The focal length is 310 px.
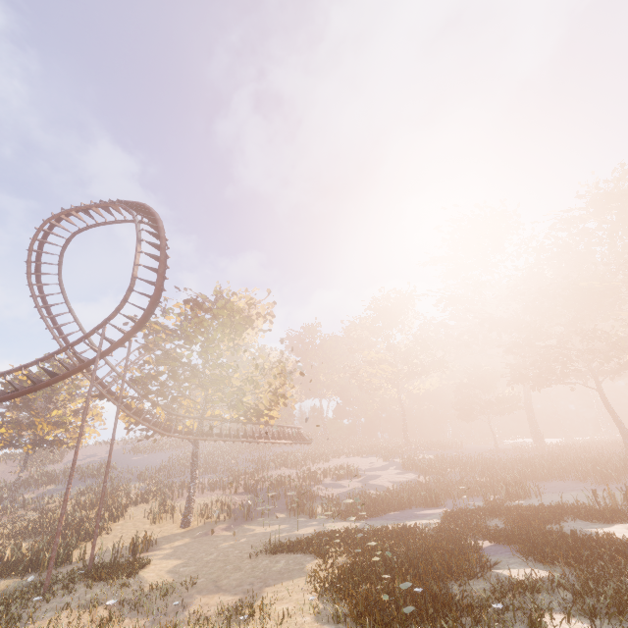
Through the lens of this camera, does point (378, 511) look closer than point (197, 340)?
Yes

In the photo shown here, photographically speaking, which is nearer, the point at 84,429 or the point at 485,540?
the point at 485,540

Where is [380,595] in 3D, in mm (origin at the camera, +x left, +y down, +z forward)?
(-1564, 6638, 7414)

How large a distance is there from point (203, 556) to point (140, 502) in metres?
20.3

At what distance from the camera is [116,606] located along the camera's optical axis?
1127 cm

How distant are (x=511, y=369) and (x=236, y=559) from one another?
3951 cm

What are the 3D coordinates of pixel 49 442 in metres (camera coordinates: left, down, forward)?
(28.11, 13.61, 33.38)

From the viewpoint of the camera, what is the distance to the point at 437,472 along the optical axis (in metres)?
33.4

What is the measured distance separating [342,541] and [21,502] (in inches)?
1509

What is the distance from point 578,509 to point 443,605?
14.1 metres

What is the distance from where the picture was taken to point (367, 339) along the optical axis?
5659cm

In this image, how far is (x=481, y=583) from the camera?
8.69 meters

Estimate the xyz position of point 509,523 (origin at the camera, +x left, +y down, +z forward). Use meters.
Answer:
(-9.52, 10.19, 15.27)

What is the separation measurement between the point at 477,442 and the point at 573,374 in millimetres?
37942

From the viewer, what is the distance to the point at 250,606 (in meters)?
9.42

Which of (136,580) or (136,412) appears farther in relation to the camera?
(136,412)

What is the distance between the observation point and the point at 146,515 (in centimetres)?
2794

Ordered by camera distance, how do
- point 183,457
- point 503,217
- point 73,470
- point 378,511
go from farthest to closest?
point 503,217 > point 183,457 > point 378,511 > point 73,470

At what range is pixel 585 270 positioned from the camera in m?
39.0

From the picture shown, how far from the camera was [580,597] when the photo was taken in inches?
279

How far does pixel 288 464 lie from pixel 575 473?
32.6m

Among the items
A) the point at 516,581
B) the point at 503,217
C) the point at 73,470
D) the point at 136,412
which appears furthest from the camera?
the point at 503,217

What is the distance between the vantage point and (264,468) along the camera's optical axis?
45.9 meters
